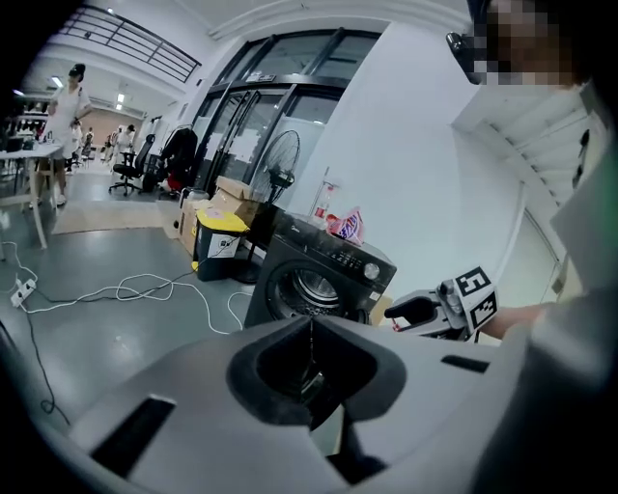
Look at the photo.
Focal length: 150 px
How far into the scene is the point at (x=323, y=256), counting from the camera (feet)? A rough figure will do. Just the number. 2
Estimate how far from the lens the point at (x=399, y=249) is. In feet, please. A rough figure will do. Just the number. 4
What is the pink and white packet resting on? The packet is on top of the washing machine.
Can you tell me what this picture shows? A wide-angle view from a gripper looks across a bright indoor space with a front-loading washing machine, a bin, cardboard boxes, a fan and some people in the background.
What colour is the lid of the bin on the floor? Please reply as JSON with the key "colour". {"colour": "yellow"}
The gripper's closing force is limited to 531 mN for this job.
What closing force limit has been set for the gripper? 531 mN
